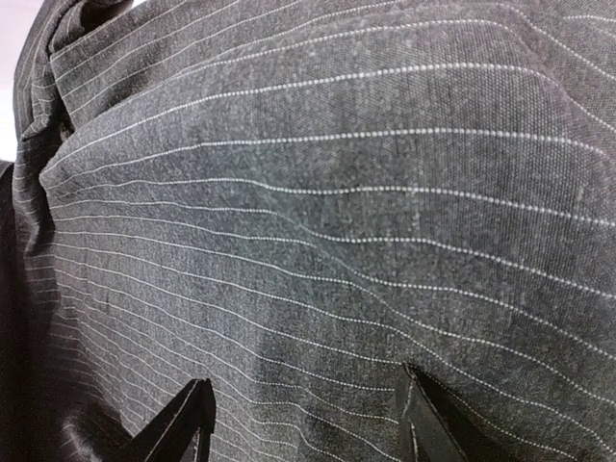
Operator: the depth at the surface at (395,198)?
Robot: 6.6 cm.
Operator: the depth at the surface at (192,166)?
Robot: 9.9 cm.
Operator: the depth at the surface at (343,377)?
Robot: 10.5 cm.
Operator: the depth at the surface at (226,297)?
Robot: 13.3 cm.
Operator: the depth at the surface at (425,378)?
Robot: 8.5 cm.
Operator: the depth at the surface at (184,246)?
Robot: 14.1 cm.
